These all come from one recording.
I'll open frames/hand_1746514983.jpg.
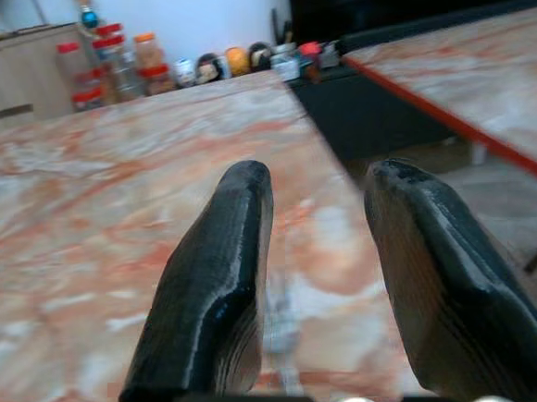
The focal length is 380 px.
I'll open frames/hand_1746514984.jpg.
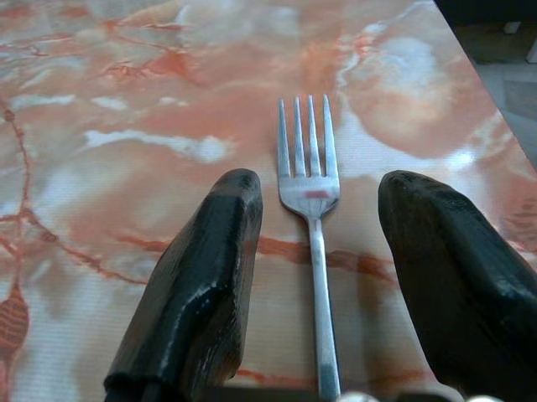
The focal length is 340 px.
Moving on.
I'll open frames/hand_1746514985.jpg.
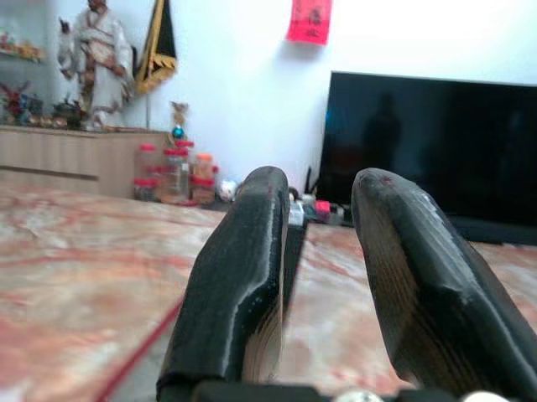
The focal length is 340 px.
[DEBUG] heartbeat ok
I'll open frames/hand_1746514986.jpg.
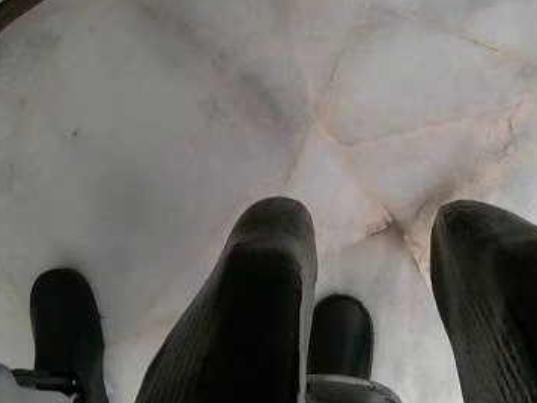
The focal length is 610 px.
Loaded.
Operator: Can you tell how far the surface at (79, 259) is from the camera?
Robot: 67.3 centimetres
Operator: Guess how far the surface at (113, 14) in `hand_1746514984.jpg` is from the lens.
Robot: 25.4 centimetres
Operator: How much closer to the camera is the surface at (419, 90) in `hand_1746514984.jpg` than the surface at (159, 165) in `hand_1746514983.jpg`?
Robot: 30.3 centimetres
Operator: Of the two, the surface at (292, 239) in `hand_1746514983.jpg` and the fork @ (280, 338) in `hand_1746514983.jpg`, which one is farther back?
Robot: The surface at (292, 239) in `hand_1746514983.jpg`
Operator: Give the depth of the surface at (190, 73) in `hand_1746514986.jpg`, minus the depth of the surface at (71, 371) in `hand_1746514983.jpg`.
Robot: 45.7 centimetres
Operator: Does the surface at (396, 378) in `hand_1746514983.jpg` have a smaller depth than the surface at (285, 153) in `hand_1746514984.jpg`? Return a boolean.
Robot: False
